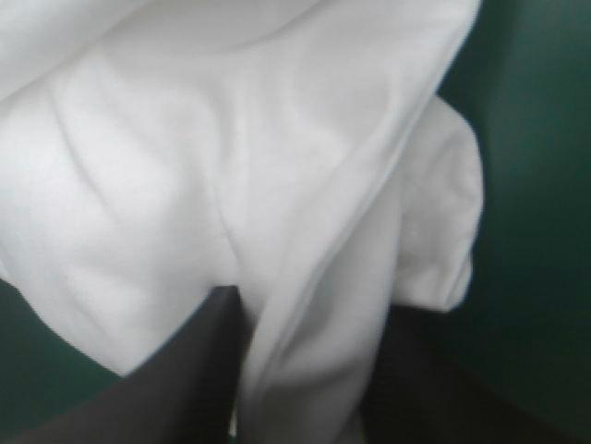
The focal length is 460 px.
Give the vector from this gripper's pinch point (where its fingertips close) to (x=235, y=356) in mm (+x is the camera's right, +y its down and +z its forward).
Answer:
(-15, 6, -11)

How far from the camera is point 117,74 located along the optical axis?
118 mm

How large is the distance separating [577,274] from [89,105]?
0.399ft

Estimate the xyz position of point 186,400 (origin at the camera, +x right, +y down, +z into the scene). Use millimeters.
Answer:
(-17, 31, 71)

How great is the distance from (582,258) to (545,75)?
0.04 m

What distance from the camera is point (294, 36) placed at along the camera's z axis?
101 mm

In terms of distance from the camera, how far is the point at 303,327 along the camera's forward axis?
0.294 ft

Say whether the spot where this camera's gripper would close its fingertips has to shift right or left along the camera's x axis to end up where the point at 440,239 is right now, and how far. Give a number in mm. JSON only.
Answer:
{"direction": "right", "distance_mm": 31}

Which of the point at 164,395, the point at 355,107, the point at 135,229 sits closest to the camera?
the point at 164,395

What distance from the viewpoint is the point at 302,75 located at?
9.9cm

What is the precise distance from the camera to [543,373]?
101 millimetres

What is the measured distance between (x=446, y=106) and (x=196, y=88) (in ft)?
0.19

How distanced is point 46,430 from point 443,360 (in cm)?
6.5

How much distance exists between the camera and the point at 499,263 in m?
0.10

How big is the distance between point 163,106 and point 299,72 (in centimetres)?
3.5

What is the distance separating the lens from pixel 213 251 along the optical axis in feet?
0.36

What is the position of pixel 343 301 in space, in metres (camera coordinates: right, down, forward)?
(0.010, 0.020, 0.091)

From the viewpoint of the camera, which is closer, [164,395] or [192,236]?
[164,395]

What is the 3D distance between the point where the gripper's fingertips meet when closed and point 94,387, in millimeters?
130

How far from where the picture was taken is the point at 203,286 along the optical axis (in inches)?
4.44

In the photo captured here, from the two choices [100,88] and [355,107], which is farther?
[100,88]

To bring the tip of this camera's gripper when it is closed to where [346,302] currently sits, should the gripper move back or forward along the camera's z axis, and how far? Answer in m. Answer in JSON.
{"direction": "back", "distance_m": 0.032}

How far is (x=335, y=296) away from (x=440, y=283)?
26 millimetres

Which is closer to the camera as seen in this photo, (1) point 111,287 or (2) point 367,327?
(2) point 367,327

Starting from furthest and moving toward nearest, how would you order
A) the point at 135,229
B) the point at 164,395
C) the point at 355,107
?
the point at 135,229 → the point at 355,107 → the point at 164,395

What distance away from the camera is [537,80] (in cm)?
9.0

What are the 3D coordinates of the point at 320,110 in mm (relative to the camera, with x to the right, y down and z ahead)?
(6, -19, 95)
